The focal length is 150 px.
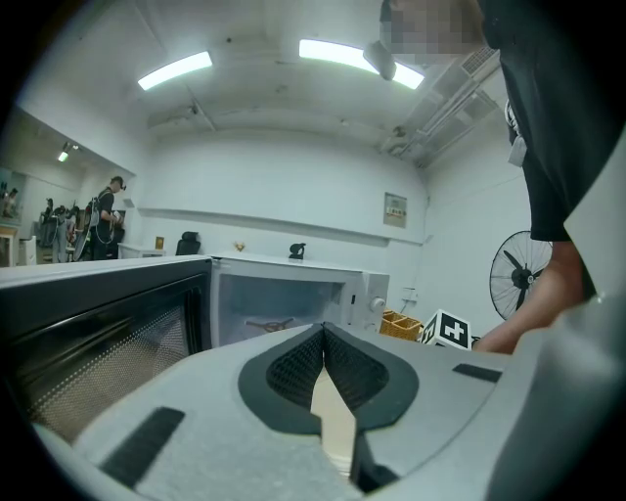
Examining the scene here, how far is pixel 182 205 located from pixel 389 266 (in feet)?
11.57

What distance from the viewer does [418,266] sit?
226.2 centimetres

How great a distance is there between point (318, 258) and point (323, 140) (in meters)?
1.91

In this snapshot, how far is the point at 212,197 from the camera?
6.343 ft

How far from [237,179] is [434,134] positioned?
3.08 meters

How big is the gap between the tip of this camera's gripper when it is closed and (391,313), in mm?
549

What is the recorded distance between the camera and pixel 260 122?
1.85 meters

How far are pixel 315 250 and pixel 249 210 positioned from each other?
1.12 m

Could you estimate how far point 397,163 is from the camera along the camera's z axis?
220.9 cm

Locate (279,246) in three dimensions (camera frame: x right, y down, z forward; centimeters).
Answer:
(-53.2, -6.1, 210.1)

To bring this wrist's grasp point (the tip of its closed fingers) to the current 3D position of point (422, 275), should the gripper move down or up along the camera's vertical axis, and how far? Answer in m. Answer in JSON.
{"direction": "down", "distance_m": 0.376}

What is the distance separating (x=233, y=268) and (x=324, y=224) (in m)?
1.93

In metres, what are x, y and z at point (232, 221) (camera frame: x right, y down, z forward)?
(-1.256, -0.431, 2.027)

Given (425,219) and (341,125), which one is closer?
(341,125)

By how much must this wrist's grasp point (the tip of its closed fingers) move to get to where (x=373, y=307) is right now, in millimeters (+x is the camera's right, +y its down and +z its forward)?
(136, 92, 236)

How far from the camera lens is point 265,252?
6.854ft

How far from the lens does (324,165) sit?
2.08 m

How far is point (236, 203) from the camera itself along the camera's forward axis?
1.98 meters

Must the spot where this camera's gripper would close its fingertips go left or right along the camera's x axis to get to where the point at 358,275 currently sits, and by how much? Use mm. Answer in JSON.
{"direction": "right", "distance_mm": 98}

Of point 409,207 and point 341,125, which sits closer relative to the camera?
point 341,125

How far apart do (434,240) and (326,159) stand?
2.17 metres

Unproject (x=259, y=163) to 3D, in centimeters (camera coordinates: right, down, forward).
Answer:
(-85.6, -131.7, 198.3)

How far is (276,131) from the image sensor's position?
1987 mm

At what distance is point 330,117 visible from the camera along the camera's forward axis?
1.72 m
